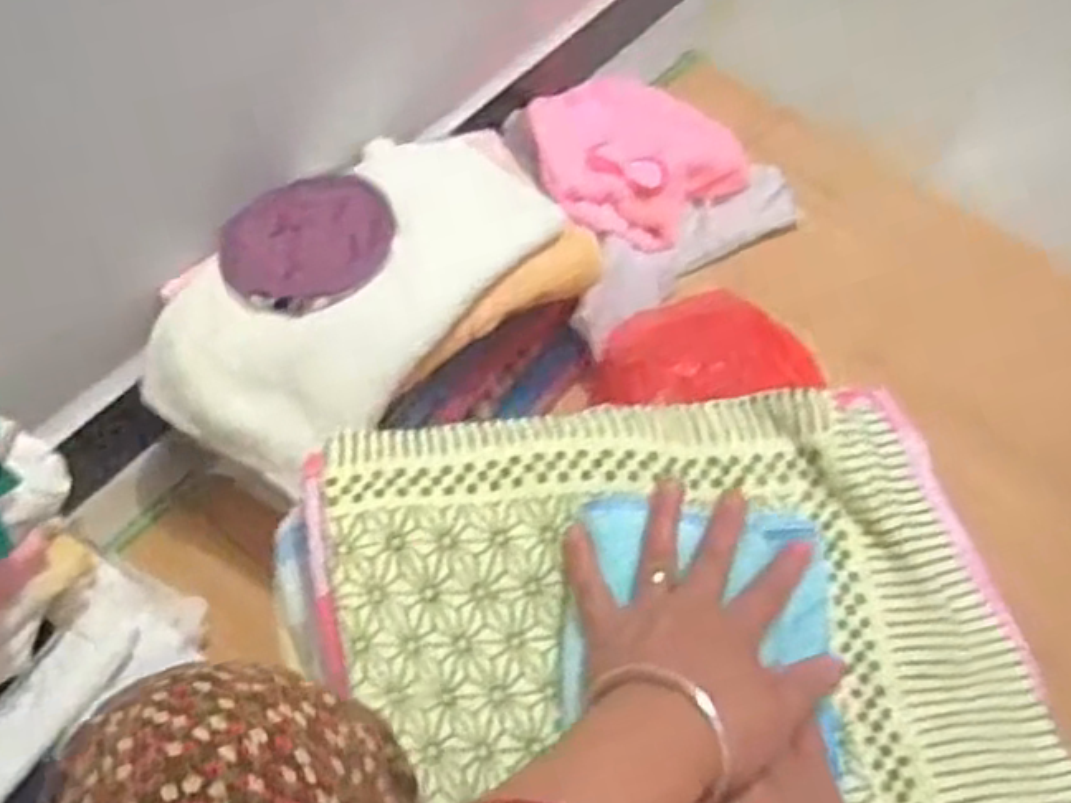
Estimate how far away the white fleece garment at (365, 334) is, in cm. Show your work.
Edges: (491, 136), (188, 439)
True span ≈ 34.1 cm
Span in pixels = √((491 - 188)² + (439 - 136)²) = 429 px
Focal length ≈ 1060 px
Depth = focal length · true span / span in pixels = 1060 · 34.1 / 429 = 84.3 cm
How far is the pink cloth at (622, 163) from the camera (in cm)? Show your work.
Edges: (534, 163), (751, 165)
True span ≈ 22.3 cm
Span in pixels = √((751 - 534)² + (165 - 163)²) = 217 px
Depth = focal length · true span / span in pixels = 1060 · 22.3 / 217 = 108.9 cm
